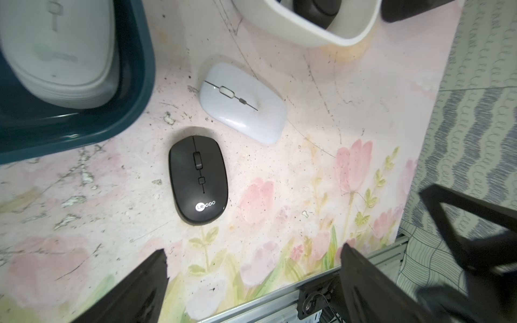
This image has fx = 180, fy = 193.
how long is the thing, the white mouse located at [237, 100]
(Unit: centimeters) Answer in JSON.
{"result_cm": 10.3}
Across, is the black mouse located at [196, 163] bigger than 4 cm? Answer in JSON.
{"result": true}
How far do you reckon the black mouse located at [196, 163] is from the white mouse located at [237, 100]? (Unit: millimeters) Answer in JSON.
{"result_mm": 75}
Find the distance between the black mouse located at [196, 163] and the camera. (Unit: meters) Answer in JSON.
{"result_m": 0.187}
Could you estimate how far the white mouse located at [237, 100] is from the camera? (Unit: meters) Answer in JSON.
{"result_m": 0.190}
